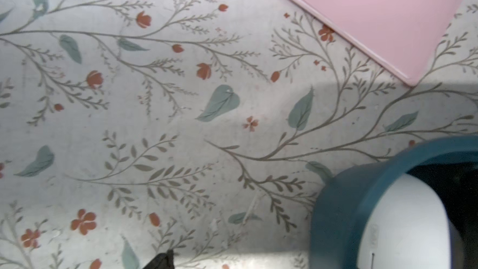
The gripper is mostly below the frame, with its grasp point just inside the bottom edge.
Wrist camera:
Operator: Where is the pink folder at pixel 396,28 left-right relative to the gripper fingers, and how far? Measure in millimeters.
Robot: For the pink folder at pixel 396,28: 112 mm right.
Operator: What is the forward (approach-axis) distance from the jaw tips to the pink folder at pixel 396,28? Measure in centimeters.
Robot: 10.1 cm more.
